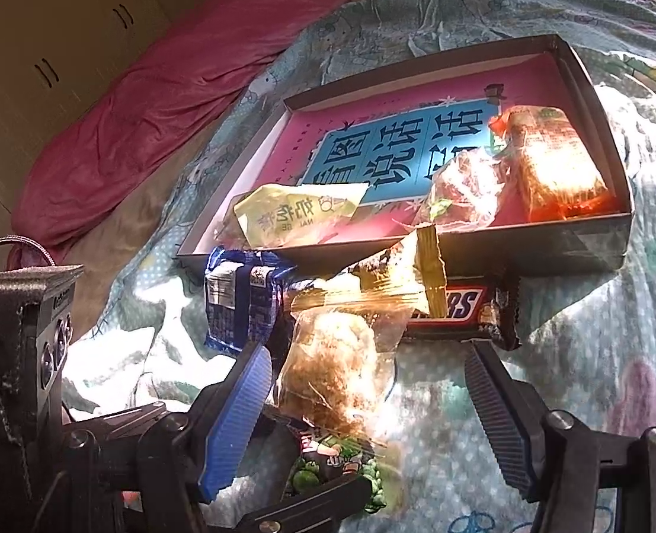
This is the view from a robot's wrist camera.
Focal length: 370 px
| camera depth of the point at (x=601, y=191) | 0.128 m |
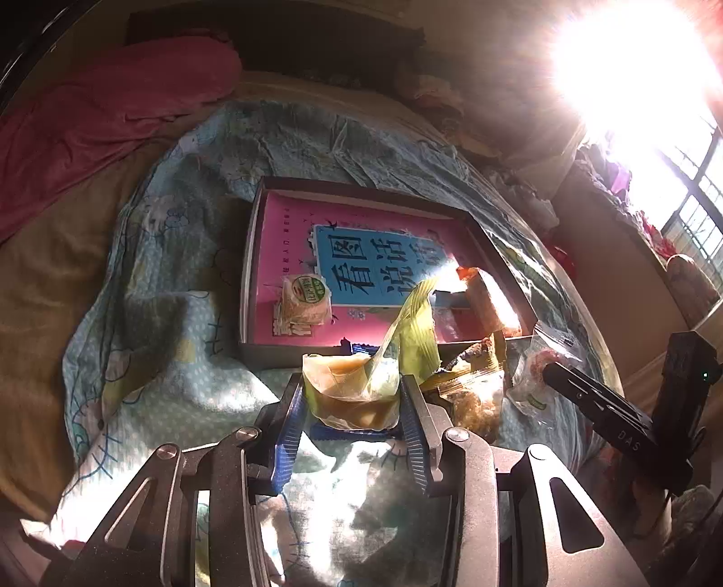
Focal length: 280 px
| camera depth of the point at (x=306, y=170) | 0.392 m |
